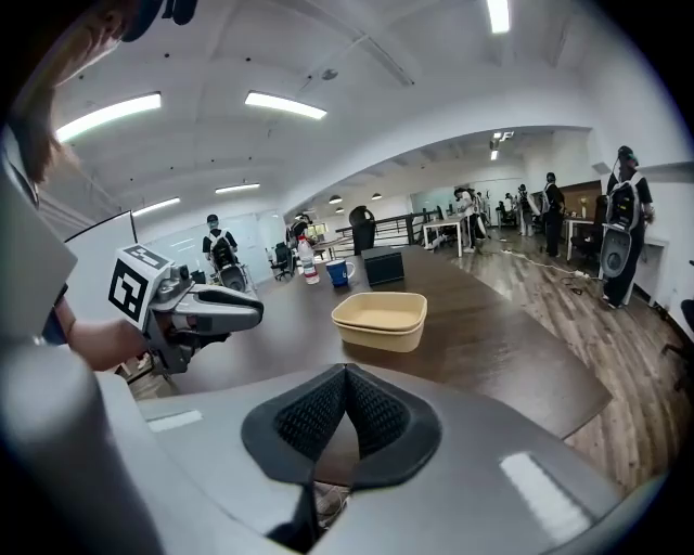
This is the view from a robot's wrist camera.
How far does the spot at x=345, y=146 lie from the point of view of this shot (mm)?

It's 3068 millimetres away.

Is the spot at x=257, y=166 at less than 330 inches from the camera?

yes

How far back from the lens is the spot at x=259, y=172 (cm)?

Estimated at 404.4 centimetres.

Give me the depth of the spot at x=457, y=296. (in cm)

The spot at x=457, y=296 sits about 36.5 centimetres away.

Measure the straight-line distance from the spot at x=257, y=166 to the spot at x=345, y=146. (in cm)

I get 259.6 centimetres.

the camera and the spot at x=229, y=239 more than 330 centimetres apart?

no

